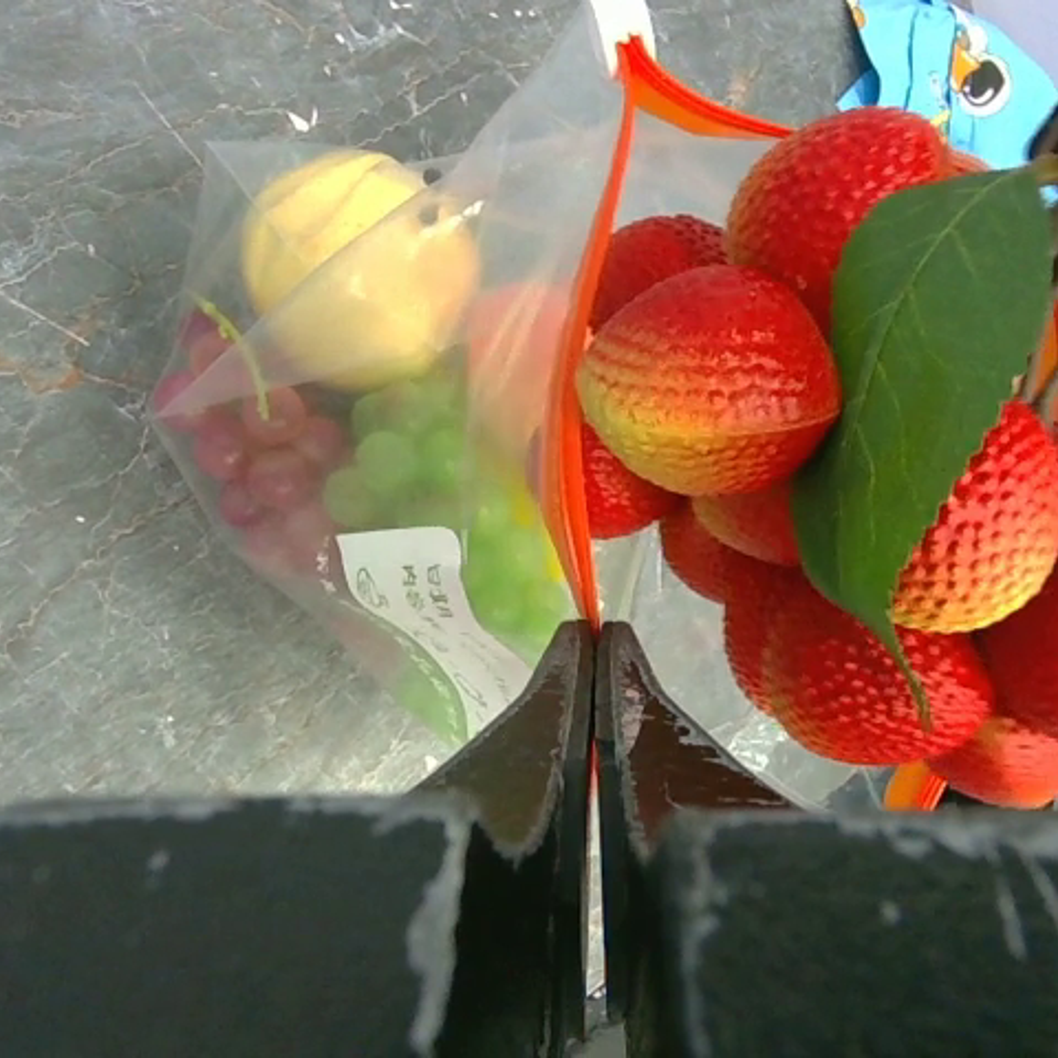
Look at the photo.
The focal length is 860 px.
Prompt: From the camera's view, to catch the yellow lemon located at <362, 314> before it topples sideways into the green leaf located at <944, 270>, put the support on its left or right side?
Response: Right.

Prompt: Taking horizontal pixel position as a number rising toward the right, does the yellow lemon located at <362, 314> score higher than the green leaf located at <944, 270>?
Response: No.

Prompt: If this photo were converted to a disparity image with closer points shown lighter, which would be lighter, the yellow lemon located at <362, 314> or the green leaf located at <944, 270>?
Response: The green leaf.

